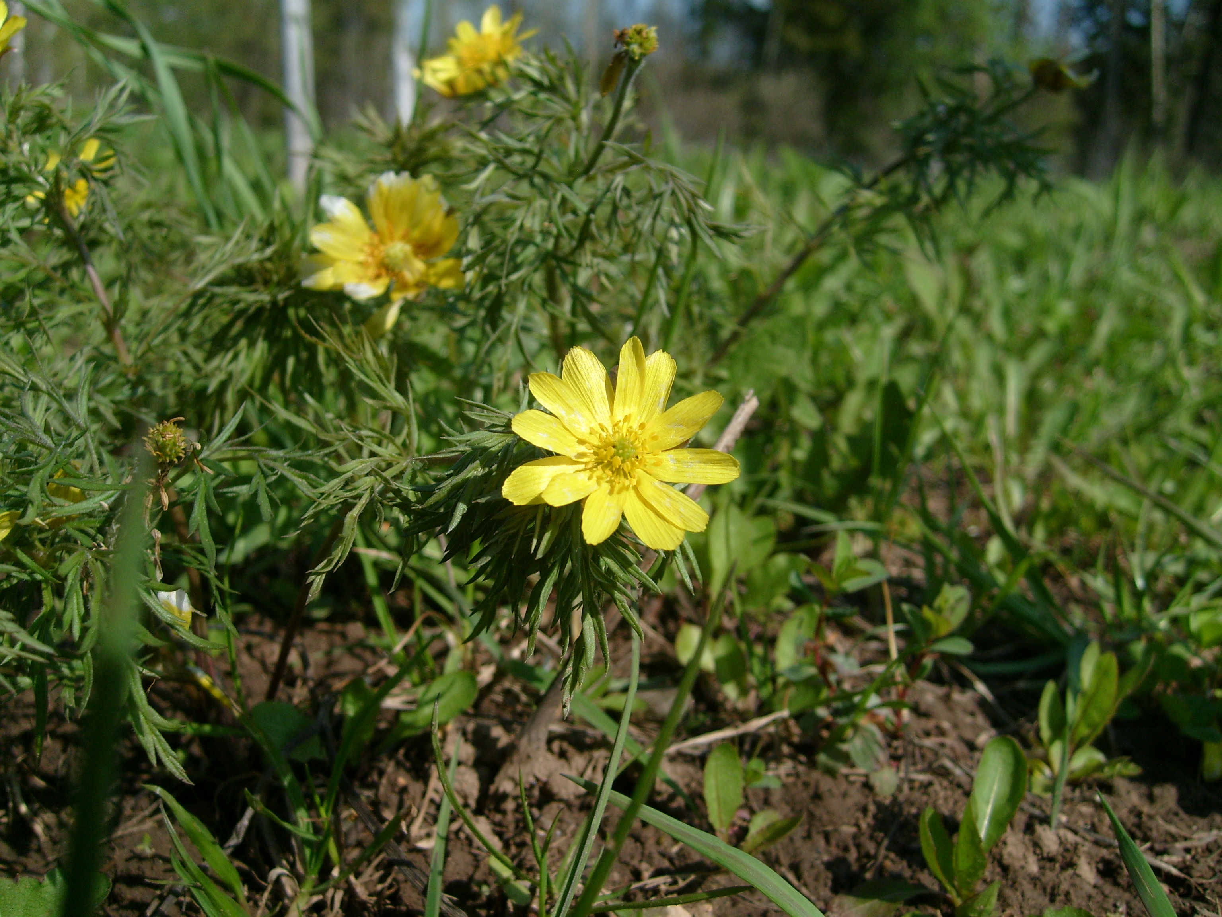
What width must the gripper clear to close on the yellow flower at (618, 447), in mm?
48

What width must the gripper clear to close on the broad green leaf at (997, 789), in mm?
15

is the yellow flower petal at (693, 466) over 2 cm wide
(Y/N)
N

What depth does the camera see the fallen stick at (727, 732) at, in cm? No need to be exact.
31

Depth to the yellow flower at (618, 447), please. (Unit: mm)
237

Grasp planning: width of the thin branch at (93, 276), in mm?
3

